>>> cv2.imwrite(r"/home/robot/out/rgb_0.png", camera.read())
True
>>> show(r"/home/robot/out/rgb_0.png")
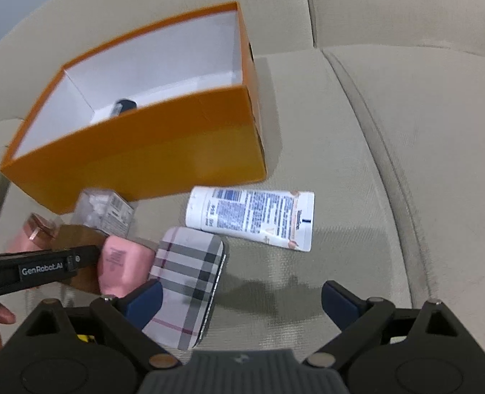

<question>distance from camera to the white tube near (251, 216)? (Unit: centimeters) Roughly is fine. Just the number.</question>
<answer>23</answer>
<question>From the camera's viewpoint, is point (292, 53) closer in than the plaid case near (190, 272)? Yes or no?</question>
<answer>No.</answer>
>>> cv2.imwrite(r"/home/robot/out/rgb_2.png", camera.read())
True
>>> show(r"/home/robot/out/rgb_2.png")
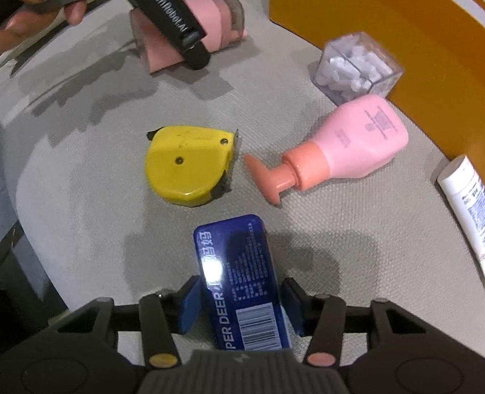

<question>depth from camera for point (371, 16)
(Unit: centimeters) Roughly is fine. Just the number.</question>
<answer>16</answer>
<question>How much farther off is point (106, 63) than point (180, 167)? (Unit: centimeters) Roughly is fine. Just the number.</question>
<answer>6</answer>
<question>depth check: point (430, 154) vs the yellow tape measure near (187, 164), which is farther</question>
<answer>point (430, 154)</answer>
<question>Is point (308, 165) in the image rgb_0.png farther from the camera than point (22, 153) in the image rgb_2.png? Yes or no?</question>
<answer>Yes.</answer>
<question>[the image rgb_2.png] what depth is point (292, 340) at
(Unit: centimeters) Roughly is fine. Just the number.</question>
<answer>13</answer>
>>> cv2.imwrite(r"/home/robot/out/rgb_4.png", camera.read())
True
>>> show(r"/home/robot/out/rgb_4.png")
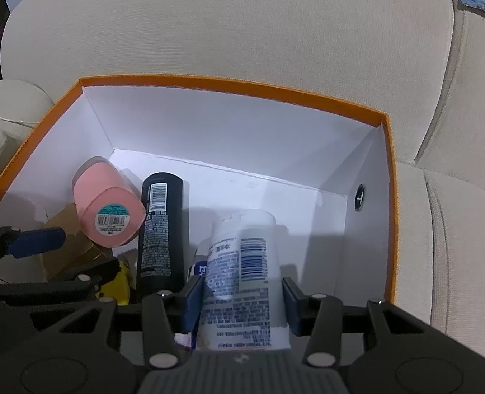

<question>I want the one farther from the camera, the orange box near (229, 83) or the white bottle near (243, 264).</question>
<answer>orange box</answer>
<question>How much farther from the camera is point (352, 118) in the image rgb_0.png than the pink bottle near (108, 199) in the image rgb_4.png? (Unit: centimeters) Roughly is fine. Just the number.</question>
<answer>12</answer>
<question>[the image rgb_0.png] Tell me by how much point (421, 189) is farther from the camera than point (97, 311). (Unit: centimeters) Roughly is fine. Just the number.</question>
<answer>17</answer>
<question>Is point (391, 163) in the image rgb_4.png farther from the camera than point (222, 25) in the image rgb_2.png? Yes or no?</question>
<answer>No.</answer>
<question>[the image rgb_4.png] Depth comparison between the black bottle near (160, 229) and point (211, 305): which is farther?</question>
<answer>black bottle near (160, 229)</answer>
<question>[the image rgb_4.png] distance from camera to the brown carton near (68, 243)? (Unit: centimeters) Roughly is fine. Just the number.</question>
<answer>20</answer>
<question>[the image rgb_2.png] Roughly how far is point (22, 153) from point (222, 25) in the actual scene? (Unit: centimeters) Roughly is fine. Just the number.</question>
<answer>20</answer>
